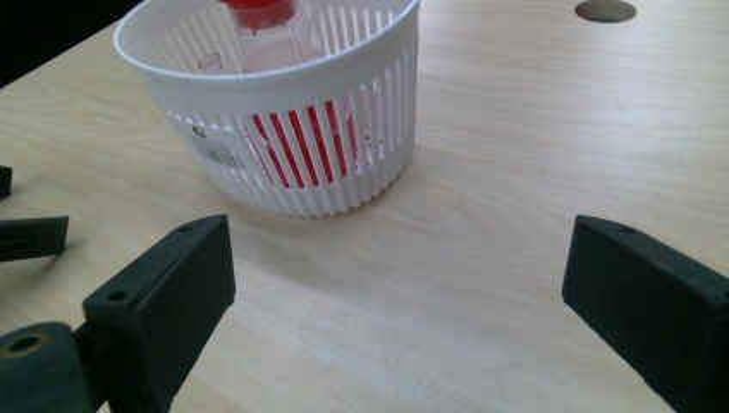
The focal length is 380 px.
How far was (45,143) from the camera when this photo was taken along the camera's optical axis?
12.54 inches

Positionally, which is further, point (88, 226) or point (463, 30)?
point (463, 30)

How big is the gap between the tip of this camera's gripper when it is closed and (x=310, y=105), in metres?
0.072

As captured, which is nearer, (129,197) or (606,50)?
(129,197)

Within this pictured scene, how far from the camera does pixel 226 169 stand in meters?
0.201

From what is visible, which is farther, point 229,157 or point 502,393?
point 229,157

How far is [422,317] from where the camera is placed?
0.587 ft

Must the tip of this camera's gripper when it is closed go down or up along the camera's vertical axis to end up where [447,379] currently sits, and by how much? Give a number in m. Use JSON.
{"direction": "down", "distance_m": 0.068}

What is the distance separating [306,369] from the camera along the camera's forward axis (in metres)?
0.170

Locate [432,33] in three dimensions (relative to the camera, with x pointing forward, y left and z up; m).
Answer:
(0.354, -0.065, 0.164)

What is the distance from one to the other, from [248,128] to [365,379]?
0.122 meters

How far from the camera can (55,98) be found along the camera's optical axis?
14.50 inches

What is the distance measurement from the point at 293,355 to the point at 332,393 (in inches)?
1.03

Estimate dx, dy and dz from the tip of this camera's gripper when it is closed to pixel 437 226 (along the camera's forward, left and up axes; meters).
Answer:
(0.099, -0.033, -0.005)

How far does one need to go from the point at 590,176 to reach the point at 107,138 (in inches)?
14.30

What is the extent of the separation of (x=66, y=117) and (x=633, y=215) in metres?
0.451

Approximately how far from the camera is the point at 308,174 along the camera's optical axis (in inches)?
7.44

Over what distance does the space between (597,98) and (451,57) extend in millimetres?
119

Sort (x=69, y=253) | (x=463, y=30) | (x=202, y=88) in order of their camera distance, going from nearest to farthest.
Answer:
1. (x=202, y=88)
2. (x=69, y=253)
3. (x=463, y=30)

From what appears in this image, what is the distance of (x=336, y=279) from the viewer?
0.198 m

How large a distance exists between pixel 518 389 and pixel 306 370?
3.60 inches

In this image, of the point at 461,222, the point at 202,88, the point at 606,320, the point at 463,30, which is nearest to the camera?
the point at 606,320

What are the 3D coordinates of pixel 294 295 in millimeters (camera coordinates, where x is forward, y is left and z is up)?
(195, 36, -46)

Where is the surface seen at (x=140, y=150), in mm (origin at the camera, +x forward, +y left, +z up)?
(295, 177, 44)

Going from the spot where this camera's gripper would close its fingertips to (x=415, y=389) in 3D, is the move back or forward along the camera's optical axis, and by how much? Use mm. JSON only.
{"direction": "forward", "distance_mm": 47}

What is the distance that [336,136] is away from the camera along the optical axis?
7.02 inches

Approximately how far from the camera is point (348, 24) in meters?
0.223
